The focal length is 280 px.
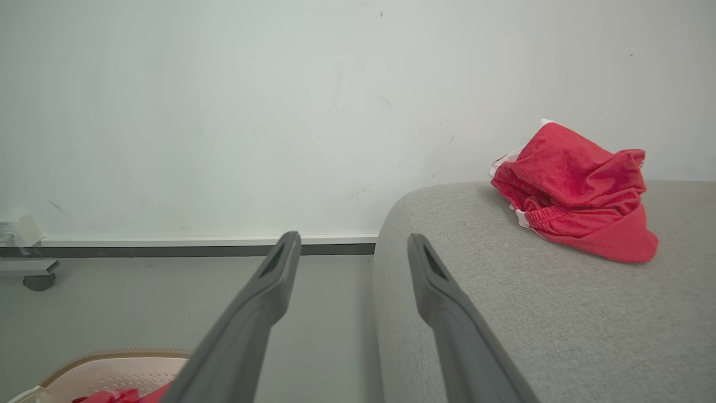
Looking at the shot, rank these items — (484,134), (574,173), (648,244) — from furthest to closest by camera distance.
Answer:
(484,134), (574,173), (648,244)

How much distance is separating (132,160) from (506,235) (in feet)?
2.680

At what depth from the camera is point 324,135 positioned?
636mm

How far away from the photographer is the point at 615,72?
56.8 cm

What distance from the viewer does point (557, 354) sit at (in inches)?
7.81

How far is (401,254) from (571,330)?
0.644 feet

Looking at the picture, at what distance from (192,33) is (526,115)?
0.736 meters

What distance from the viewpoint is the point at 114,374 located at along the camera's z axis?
1.332 feet

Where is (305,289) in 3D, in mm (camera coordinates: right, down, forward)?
(-136, 175, 714)

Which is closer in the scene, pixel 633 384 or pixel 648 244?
pixel 633 384

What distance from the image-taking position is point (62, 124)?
0.597 meters

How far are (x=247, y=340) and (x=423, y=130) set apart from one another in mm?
644

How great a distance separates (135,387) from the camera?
420 millimetres

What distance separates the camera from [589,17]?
1.684 ft

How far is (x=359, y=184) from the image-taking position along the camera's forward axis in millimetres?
707

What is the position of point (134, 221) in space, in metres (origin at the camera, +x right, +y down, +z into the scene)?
(-0.623, -0.004, 0.742)

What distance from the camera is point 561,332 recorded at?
211mm

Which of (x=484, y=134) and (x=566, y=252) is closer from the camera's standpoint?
(x=566, y=252)

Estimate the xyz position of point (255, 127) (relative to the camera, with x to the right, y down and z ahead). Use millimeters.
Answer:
(-233, -218, 622)

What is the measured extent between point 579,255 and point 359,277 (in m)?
0.543

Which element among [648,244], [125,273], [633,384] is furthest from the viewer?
[125,273]

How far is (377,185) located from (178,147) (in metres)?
0.491

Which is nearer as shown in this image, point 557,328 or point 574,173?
point 557,328
